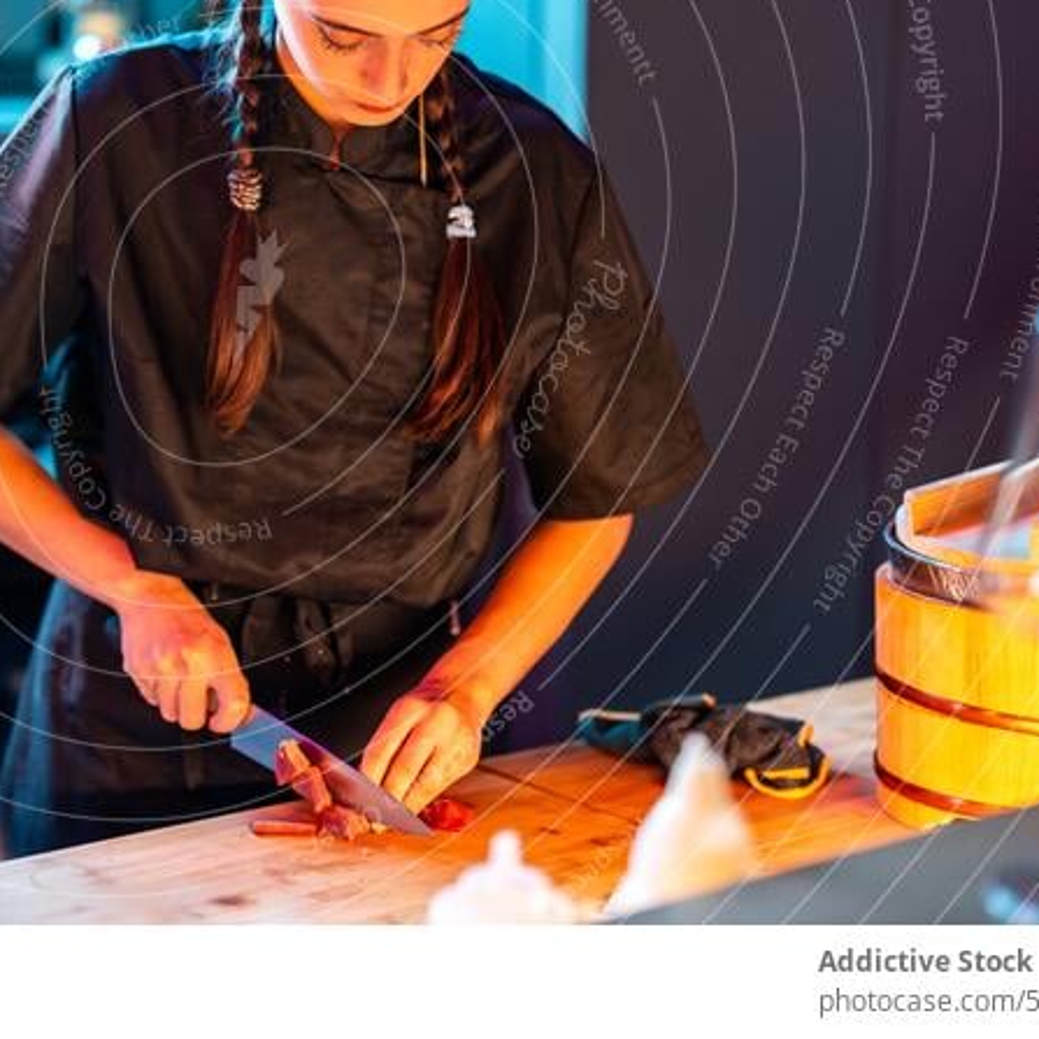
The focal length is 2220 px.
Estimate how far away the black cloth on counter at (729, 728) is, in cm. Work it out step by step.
Edge pixels: (578, 715), (830, 768)
True span ≈ 13.7 cm
Apparent span = √((830 − 578)² + (768 − 715)²) = 258 px
Distance = focal length × true span / apparent span = 2220 × 13.7 / 258 = 117.9 cm
